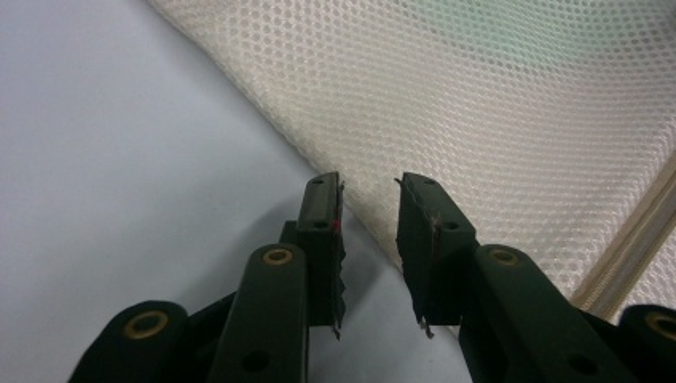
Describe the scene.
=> A black two-fingered gripper reaches in from the bottom of the view over a plain, pale surface. A cream-white mesh fabric item with a zipper lies on the right side, and a pale green area shows near the top.
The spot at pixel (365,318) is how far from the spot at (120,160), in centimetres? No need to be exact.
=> around 10 cm
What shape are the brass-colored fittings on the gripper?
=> They are round, like small rings.
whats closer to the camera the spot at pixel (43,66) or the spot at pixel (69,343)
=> the spot at pixel (69,343)
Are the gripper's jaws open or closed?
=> The jaws are open, with a gap between them.
